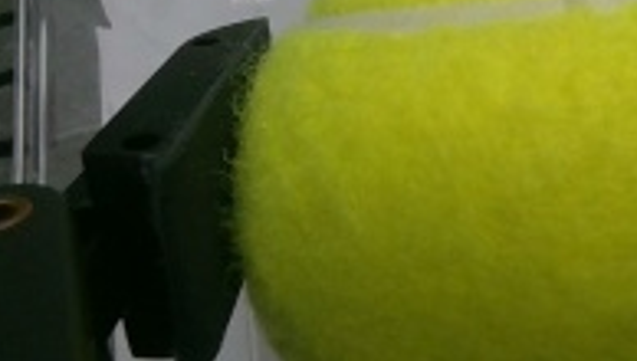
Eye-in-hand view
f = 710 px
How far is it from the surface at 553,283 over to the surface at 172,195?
4 centimetres
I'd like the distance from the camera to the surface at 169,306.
8 centimetres
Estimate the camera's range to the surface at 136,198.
8 centimetres
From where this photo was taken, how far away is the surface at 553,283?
7 centimetres
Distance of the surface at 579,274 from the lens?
6 centimetres
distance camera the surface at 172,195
8 centimetres
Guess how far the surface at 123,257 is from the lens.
8 centimetres
